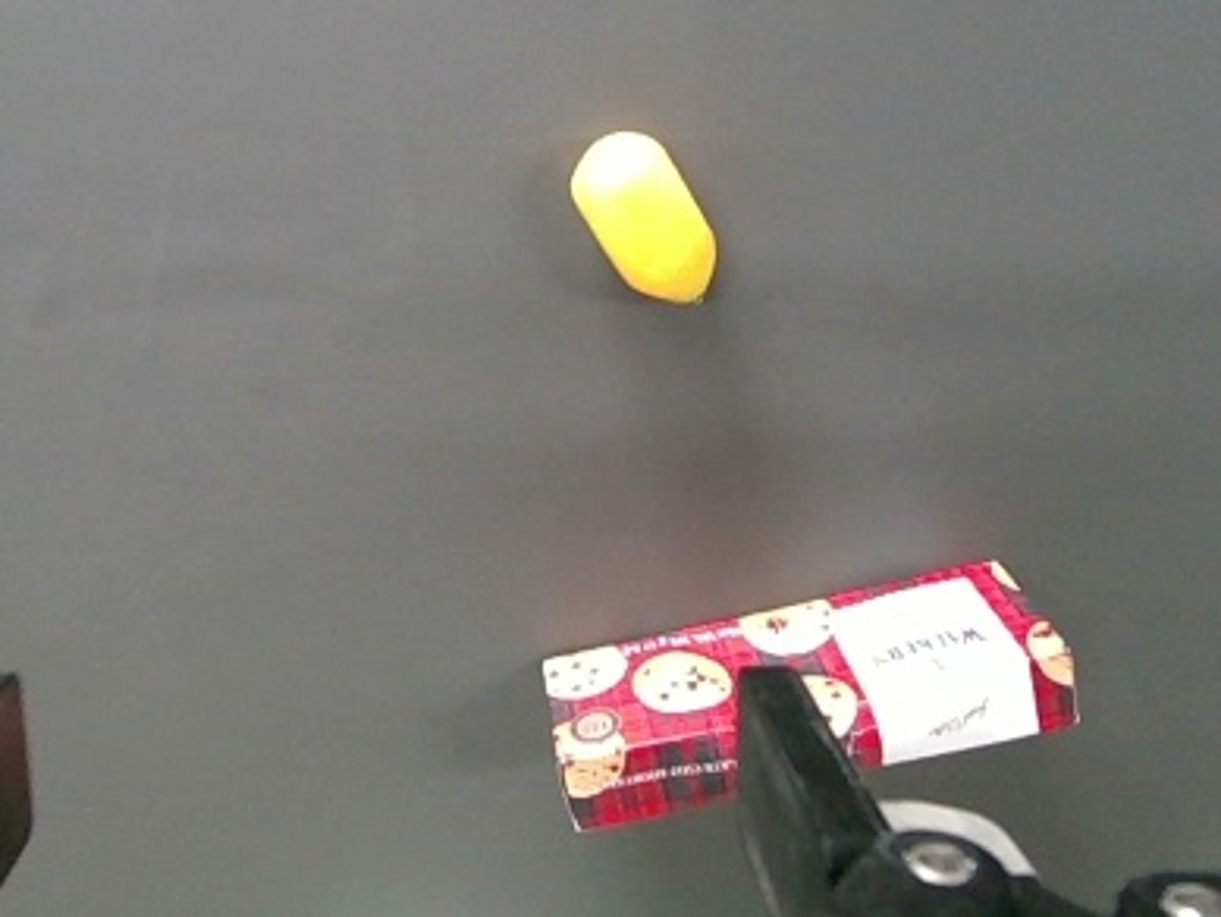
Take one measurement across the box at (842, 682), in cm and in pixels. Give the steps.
True size ≈ 26.2 cm
Edge pixels: (556, 745), (1059, 636)
Size in the image = sqrt((1059 - 556)^2 + (745 - 636)^2) = 515 px
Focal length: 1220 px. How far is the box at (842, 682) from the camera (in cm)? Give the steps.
Depth = focal length * true size / size in the image = 1220 * 26.2 / 515 = 62.1 cm
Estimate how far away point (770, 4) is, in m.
0.55
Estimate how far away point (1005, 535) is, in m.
0.62
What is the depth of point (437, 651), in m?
0.62
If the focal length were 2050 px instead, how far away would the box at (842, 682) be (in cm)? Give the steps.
Depth = focal length * true size / size in the image = 2050 * 26.2 / 515 = 104.3 cm
